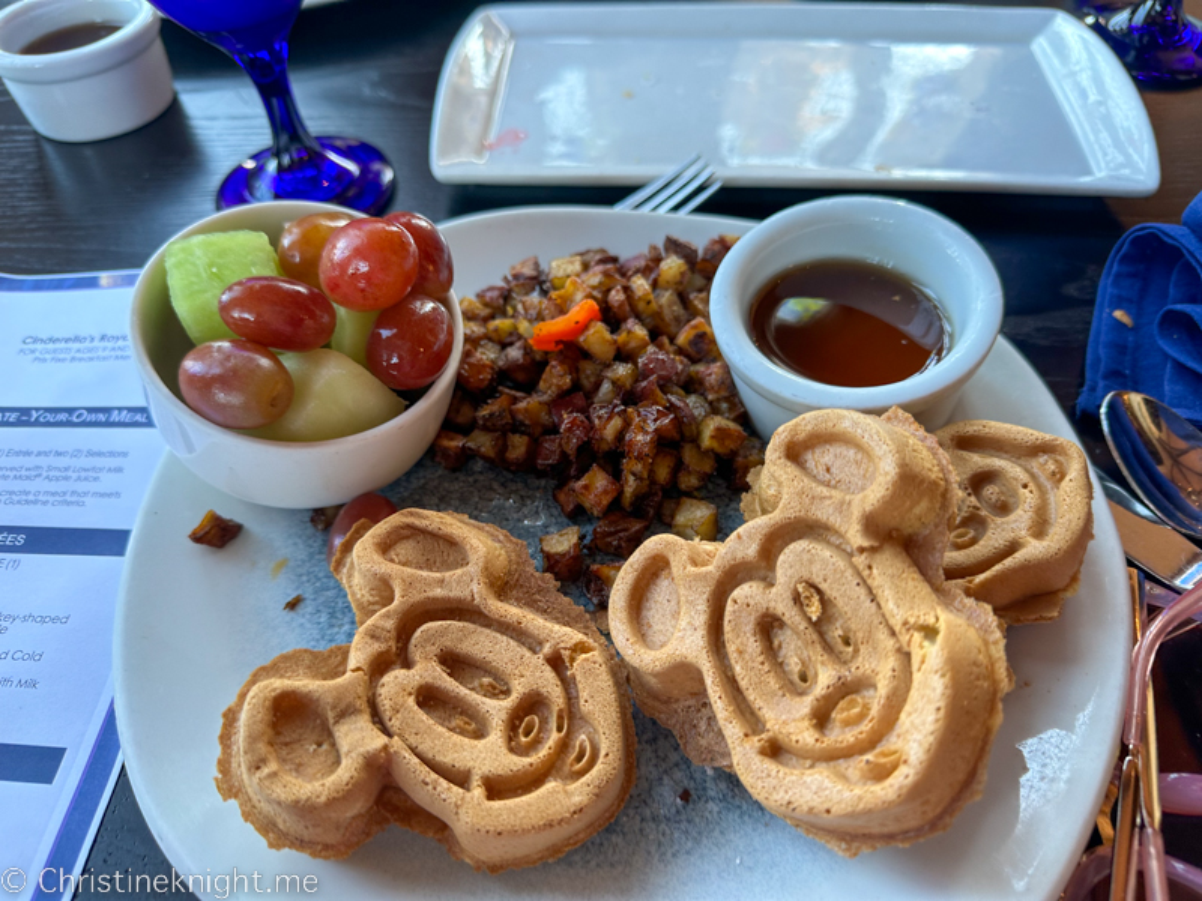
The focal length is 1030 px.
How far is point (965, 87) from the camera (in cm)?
39.9
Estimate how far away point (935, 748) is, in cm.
18.9
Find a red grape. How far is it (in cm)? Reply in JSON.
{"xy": [278, 313], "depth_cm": 23.9}
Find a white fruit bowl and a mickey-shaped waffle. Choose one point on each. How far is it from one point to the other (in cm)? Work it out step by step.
White fruit bowl: at (268, 457), depth ≈ 24.7 cm
Mickey-shaped waffle: at (827, 638), depth ≈ 21.0 cm
Difference in the image plane ≈ 13.1 cm
Depth difference = 24.7 - 21.0 = 3.7 cm
Straight-line distance = √(difference in the image plane² + depth difference²) = √(13.1² + 3.7²) = 13.6 cm
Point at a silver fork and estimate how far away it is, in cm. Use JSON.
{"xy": [675, 189], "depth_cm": 34.9}
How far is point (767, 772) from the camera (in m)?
0.203
